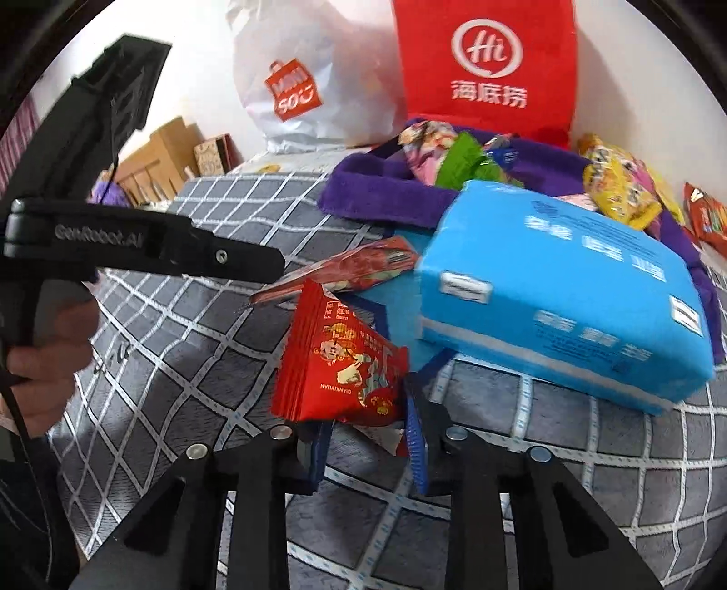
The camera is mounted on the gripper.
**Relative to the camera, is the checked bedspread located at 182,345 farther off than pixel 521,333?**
yes

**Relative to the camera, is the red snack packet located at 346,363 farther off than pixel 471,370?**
no

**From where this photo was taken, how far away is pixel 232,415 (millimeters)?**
124 millimeters

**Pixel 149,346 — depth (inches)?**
6.3 inches

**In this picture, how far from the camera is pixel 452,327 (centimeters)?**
12.2 centimeters

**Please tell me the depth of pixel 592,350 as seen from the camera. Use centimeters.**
8.4 centimeters

